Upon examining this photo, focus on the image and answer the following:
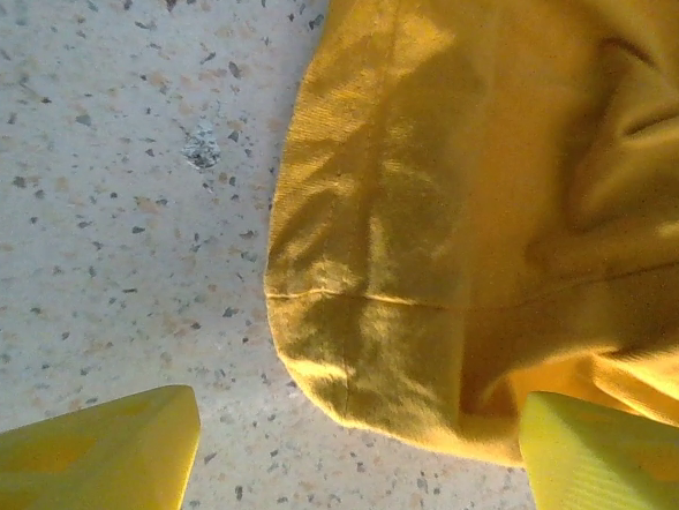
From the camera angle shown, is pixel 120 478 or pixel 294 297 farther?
pixel 294 297

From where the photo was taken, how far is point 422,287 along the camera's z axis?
0.099 metres

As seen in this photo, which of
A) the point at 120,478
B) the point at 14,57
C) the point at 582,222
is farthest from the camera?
the point at 582,222

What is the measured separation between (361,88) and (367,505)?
4.65 inches

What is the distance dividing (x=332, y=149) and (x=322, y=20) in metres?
0.030

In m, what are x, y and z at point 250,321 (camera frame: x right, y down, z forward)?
(-0.023, 0.017, 0.115)

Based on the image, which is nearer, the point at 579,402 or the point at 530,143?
the point at 579,402

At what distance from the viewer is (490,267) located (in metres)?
0.112

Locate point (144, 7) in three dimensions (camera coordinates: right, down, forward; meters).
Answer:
(-0.042, -0.053, 0.096)

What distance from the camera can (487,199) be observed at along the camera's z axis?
11.0cm

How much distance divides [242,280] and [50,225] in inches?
1.75

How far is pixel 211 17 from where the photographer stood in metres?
0.098

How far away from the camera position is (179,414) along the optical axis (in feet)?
0.286

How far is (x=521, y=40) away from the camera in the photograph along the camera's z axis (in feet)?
0.352

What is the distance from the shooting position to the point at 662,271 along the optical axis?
106mm

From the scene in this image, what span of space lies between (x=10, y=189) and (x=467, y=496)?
0.150m

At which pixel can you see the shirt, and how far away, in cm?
(444, 238), 10.0 cm

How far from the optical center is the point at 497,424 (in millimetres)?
103
